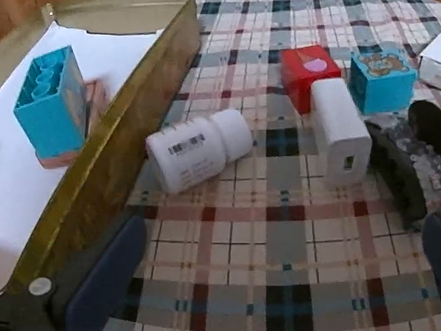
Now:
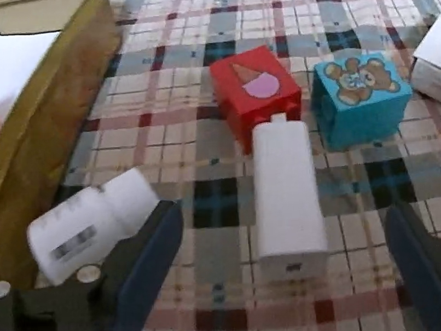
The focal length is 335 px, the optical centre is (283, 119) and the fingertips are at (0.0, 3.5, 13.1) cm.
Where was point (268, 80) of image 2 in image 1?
[320, 62]
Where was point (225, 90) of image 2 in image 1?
[290, 68]
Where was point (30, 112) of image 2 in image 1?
[148, 71]
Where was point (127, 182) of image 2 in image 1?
[227, 114]
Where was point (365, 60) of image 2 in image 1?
[385, 54]
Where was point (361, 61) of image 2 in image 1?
[383, 54]
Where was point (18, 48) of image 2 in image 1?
[107, 43]
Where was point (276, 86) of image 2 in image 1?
[324, 66]
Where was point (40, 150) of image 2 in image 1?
[149, 100]
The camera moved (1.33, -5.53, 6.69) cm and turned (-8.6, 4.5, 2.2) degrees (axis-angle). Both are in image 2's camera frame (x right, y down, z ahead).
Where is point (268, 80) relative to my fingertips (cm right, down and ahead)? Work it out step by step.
Match in image 1: (320, 62)
Lens distortion: small
Corrected for the turn = (320, 62) rotated by (8.6, -4.5, -2.2) degrees = (291, 8)
Parallax in y = 8 - 80 = -72 px
Pixels from centre = 8 - 119 = -111 px
Depth = (focal length * move down - pixels from centre * move ahead) / parallax = (335 * (-5.53) - (-111) * 6.69) / (-72) = (-1852.55 - (-742.59)) / (-72) = -1109.96 / (-72) = 15.4 cm
Right of the camera = (x - centre x) * depth / focal length = (268 - 283) * 15.4 / 335 = -0.7 cm
Down from the camera = (y - centre y) * depth / focal length = (80 - 119) * 15.4 / 335 = -1.8 cm
Offset = (right, down, depth) - fingertips = (-0.7, -1.8, 15.4) - (0.0, 3.5, 13.1) = (-0.7, -5.3, 2.3) cm
Would closing now pinch that exact spot? no
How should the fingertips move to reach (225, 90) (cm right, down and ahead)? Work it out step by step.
Match in image 1: (290, 68)
Lens distortion: small
Corrected for the turn = (290, 68) rotated by (8.6, -4.5, -2.2) degrees = (260, 15)
Parallax in y = 15 - 90 = -75 px
Pixels from centre = 15 - 119 = -104 px
Depth = (focal length * move down - pixels from centre * move ahead) / parallax = (335 * (-5.53) - (-104) * 6.69) / (-75) = (-1852.55 - (-695.76)) / (-75) = -1156.79 / (-75) = 15.4 cm
Right of the camera = (x - centre x) * depth / focal length = (225 - 283) * 15.4 / 335 = -2.7 cm
Down from the camera = (y - centre y) * depth / focal length = (90 - 119) * 15.4 / 335 = -1.3 cm
Offset = (right, down, depth) - fingertips = (-2.7, -1.3, 15.4) - (0.0, 3.5, 13.1) = (-2.7, -4.8, 2.3) cm
Would closing now pinch that exact spot? no
